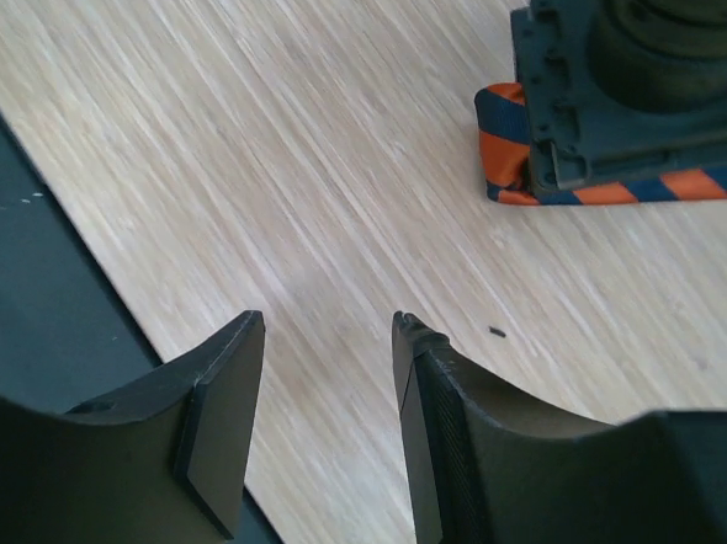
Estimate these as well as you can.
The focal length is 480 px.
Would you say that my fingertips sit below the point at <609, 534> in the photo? no
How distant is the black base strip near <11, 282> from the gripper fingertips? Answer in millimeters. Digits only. 186
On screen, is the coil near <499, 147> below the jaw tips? no
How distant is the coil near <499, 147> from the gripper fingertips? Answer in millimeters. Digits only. 143
